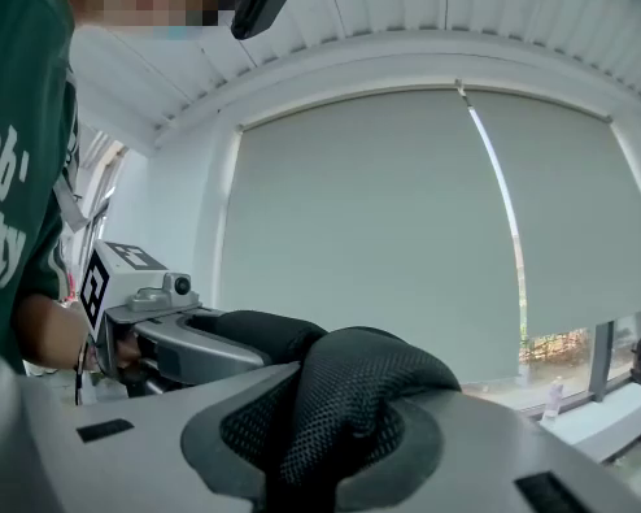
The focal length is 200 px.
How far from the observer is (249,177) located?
140.6 cm

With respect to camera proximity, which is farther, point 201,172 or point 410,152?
point 201,172

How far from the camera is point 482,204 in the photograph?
88.3cm

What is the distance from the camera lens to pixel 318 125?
1.312m

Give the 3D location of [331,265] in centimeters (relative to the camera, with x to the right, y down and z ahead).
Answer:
(6.1, 4.9, 106.8)

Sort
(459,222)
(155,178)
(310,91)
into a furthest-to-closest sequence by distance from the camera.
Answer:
(155,178)
(310,91)
(459,222)

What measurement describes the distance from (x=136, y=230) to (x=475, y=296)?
107.91 inches

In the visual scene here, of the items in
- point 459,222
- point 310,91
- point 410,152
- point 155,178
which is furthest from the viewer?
point 155,178

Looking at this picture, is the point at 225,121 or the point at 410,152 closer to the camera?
the point at 410,152

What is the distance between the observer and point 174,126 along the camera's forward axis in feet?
5.044

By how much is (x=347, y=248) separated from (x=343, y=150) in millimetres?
672

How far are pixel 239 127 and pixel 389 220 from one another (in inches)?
62.32

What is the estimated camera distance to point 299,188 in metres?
1.240

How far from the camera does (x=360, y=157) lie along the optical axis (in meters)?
1.155

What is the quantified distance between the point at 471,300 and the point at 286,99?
185.1 centimetres

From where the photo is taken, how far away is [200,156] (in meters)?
1.378

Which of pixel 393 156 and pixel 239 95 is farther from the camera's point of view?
pixel 239 95

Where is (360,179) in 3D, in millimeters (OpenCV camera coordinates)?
(236, -457, 1123)

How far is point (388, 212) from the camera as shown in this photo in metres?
1.033

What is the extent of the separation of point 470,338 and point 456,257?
1.330 feet

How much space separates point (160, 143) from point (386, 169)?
8.004 feet

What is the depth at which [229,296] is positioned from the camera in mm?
1246

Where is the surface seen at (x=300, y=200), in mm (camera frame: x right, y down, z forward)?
(-126, -355, 1217)
